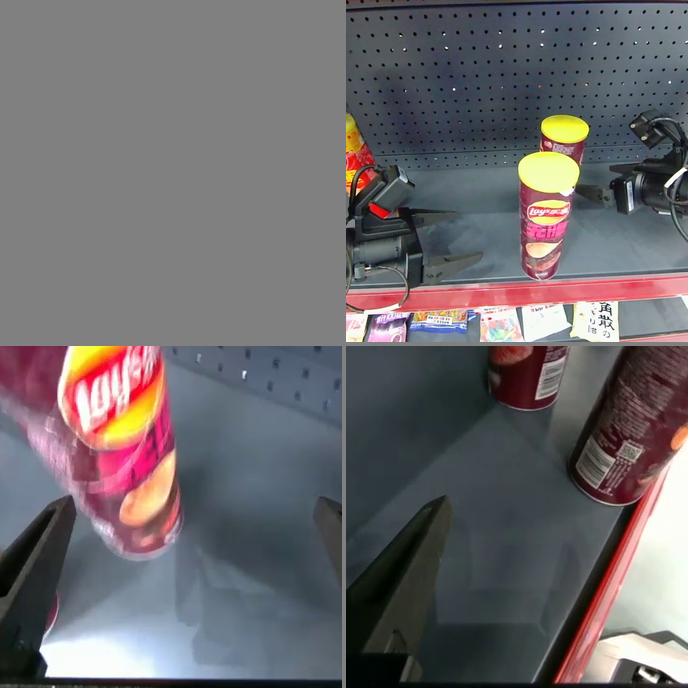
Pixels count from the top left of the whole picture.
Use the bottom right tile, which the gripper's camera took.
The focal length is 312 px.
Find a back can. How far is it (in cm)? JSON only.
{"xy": [526, 373], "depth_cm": 23.6}
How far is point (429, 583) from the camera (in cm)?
10.0
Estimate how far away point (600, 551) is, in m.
0.21
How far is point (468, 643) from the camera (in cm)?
17.1
